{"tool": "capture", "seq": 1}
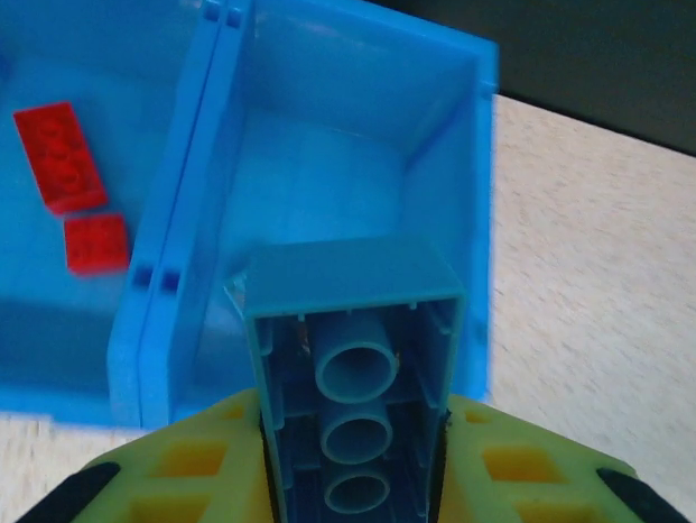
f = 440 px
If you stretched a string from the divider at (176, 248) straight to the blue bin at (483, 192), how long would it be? 154 millimetres
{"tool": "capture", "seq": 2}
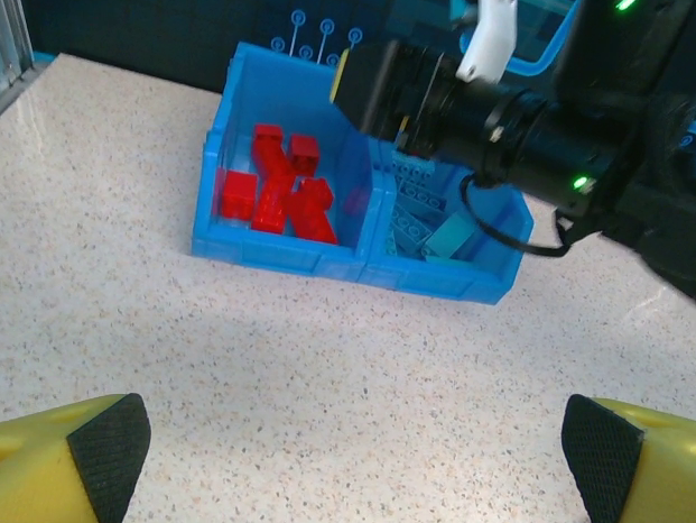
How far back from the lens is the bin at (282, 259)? 391 millimetres
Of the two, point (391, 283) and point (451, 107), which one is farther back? Point (391, 283)
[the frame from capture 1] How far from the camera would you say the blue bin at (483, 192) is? 230 millimetres
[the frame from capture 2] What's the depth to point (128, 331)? 348 millimetres
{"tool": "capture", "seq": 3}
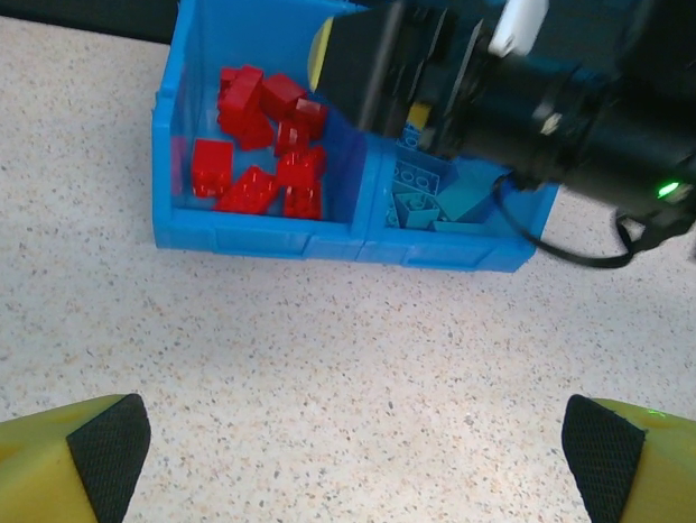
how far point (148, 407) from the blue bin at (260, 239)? 135 millimetres
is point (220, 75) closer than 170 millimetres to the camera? No
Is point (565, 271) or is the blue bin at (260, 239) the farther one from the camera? Point (565, 271)
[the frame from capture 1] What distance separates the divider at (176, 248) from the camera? 181 millimetres
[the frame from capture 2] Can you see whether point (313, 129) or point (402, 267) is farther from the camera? Point (313, 129)
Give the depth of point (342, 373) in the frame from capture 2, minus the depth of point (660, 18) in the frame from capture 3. 221 millimetres
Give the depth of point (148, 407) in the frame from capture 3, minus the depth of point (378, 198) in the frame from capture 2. -94 millimetres
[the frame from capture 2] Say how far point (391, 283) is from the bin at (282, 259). 106 millimetres
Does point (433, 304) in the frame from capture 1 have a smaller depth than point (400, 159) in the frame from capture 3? Yes
